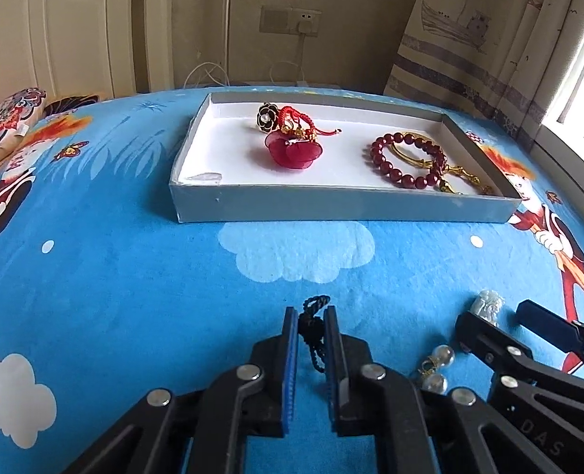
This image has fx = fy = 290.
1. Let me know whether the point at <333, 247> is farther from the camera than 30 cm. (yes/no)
No.
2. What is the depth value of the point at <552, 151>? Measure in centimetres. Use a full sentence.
Seen from the camera, the point at <552, 151> lies at a depth of 31.9 cm.
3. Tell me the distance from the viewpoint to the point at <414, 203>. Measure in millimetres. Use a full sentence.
From the viewpoint of this photo, the point at <414, 203> is 194 mm away.
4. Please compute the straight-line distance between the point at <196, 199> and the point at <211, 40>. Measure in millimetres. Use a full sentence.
The distance separating the point at <196, 199> and the point at <211, 40> is roughly 781 mm.
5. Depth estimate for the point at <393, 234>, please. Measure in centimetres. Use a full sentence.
From the viewpoint of this photo, the point at <393, 234> is 20.0 cm away.
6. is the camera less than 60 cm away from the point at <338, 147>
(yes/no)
Yes.
